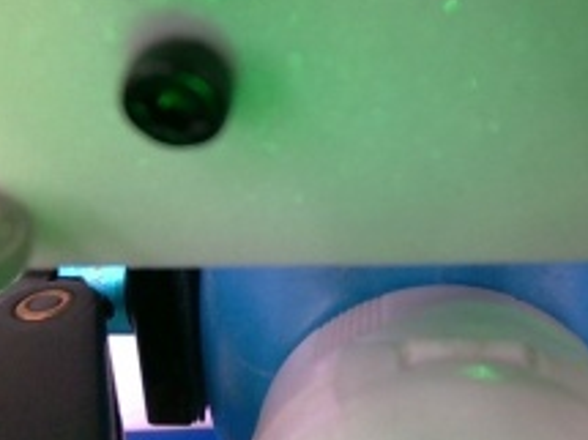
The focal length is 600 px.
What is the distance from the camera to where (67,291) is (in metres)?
0.080

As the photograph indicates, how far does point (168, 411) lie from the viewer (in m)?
0.094

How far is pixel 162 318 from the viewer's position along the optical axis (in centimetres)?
8.7

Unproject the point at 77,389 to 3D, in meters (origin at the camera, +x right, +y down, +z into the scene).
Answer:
(-0.022, 0.017, 0.064)

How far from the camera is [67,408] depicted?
0.061m

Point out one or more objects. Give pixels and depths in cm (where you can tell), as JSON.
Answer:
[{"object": "blue container", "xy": [252, 326], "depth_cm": 7.8}, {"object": "pale translucent cap", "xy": [452, 427]}]

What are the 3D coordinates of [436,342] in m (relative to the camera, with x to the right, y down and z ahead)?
(0.015, 0.013, 0.062)

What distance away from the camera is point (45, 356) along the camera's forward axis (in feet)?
0.223

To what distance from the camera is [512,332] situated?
6.4 cm

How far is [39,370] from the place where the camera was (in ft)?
0.218

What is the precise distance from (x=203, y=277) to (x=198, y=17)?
0.160 ft

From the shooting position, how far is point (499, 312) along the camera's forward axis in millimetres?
67
